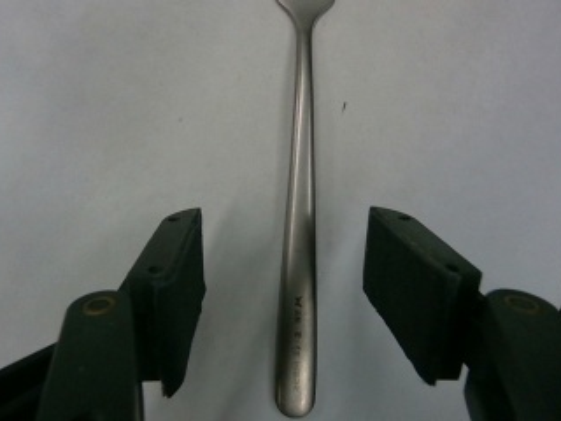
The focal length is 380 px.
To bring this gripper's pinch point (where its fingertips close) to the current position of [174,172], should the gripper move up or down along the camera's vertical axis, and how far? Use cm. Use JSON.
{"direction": "up", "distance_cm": 2.0}

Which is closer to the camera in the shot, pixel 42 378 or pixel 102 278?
pixel 42 378

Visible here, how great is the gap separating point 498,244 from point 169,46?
0.429 ft

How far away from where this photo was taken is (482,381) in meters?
0.066

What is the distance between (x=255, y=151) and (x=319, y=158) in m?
0.022

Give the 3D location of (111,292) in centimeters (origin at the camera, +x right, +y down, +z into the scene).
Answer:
(-3.0, 1.5, 6.6)

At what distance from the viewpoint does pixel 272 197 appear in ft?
0.417

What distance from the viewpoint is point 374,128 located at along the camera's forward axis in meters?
0.133

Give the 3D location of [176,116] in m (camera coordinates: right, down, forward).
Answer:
(-0.035, -0.032, 0.126)

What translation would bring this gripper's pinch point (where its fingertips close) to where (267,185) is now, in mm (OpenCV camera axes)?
(-6, -16, 13)

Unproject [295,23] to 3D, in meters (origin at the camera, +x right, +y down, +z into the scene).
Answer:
(0.005, -0.065, 0.133)

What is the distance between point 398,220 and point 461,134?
0.062 m

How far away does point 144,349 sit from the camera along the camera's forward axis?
67 millimetres

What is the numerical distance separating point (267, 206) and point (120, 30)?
3.08 inches

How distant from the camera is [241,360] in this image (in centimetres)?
12.2

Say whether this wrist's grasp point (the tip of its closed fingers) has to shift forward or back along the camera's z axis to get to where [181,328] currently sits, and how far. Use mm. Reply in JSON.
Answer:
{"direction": "back", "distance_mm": 40}

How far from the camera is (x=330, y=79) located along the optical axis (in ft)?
0.434

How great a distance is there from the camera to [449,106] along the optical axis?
136 millimetres

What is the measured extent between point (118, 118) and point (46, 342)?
7.6 centimetres

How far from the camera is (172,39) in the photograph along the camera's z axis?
12.7 cm

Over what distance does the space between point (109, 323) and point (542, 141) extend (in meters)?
0.149

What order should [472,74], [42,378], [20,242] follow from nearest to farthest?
[42,378]
[20,242]
[472,74]

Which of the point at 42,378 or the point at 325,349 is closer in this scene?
the point at 42,378

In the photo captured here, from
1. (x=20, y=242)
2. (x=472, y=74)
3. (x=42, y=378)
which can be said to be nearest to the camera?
(x=42, y=378)

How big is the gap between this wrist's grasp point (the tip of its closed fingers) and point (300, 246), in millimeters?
13

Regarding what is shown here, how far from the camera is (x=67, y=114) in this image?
12.1 centimetres

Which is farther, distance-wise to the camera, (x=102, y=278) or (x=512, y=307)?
(x=102, y=278)
